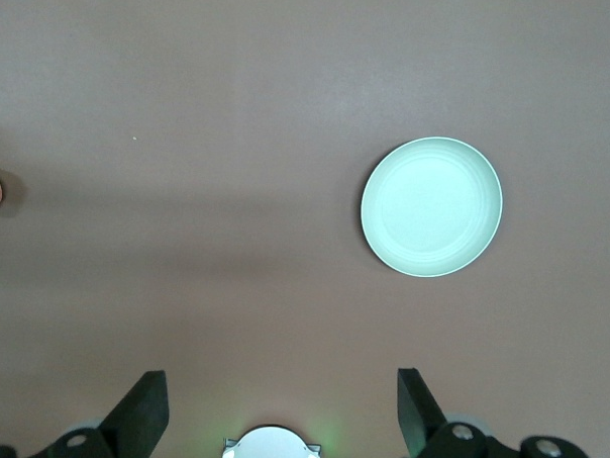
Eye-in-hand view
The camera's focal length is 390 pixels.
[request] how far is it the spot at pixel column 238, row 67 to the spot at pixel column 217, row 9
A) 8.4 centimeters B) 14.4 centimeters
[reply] A) 8.4 centimeters
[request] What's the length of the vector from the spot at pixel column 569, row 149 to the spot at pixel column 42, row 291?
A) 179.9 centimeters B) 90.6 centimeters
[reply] B) 90.6 centimeters
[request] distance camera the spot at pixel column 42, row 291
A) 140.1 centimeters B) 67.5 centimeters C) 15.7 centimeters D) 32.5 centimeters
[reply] B) 67.5 centimeters
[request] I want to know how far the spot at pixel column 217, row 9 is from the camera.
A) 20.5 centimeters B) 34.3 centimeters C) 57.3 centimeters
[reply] C) 57.3 centimeters
